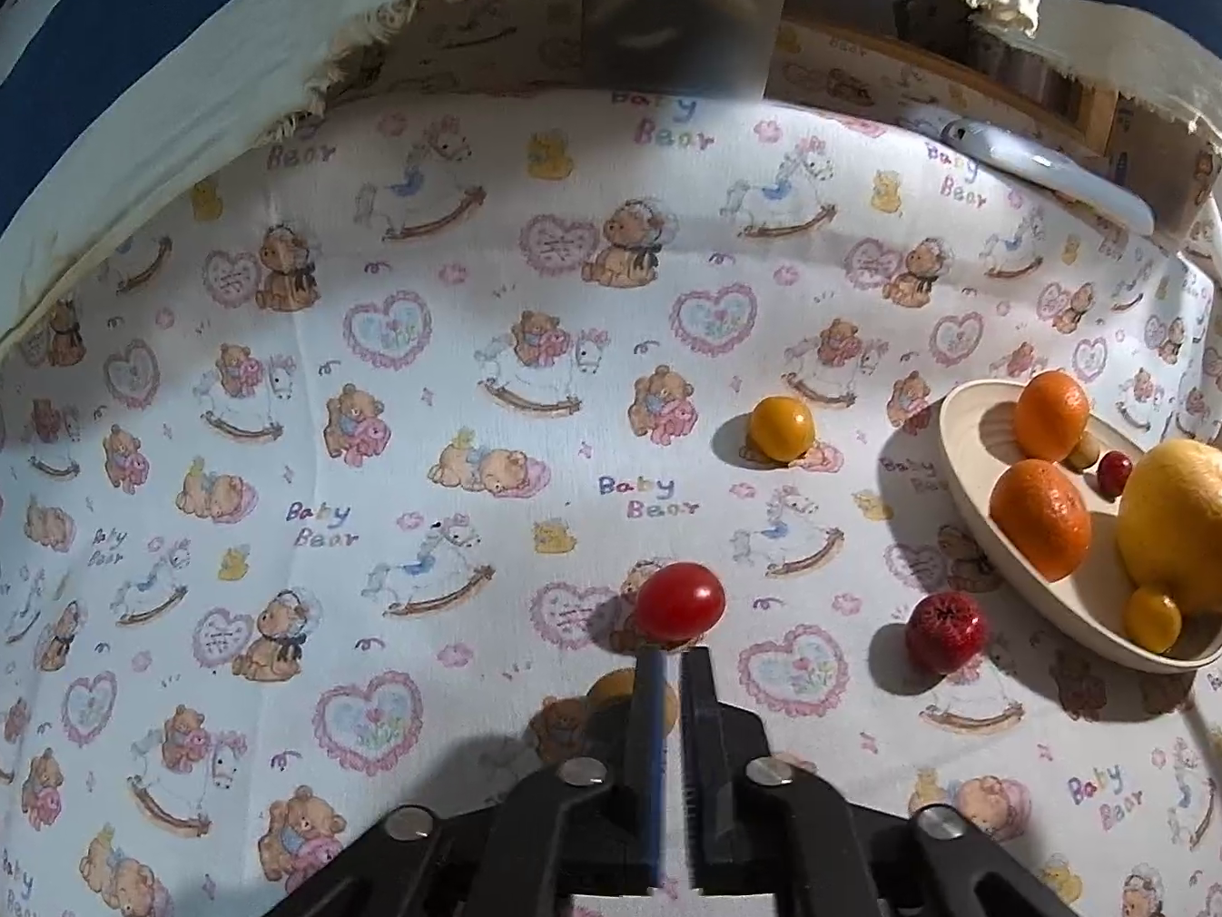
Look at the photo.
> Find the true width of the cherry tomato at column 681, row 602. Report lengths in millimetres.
about 30 millimetres
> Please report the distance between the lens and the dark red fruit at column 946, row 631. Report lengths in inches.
about 6.2 inches
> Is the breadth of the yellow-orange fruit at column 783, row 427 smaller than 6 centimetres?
yep
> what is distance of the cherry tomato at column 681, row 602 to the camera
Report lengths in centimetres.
about 16.2 centimetres
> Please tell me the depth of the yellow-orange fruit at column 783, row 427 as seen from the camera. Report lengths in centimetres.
about 22.6 centimetres
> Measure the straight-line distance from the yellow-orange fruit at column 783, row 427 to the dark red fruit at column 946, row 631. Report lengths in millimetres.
about 108 millimetres
